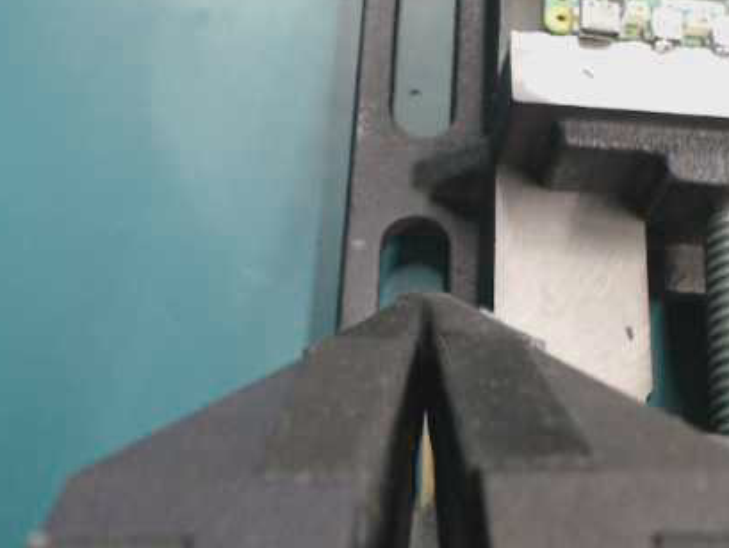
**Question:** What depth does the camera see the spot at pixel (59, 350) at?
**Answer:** 26.5 cm

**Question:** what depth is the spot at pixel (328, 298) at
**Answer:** 27.6 cm

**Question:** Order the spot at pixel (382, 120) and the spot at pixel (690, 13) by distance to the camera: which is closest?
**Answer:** the spot at pixel (690, 13)

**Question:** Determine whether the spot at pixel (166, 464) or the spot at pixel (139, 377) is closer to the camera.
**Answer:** the spot at pixel (166, 464)

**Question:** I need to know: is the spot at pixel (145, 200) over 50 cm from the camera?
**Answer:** no

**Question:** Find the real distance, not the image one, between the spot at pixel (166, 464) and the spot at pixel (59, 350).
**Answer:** 18.5 cm

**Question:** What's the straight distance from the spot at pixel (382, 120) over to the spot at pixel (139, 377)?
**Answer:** 8.7 cm

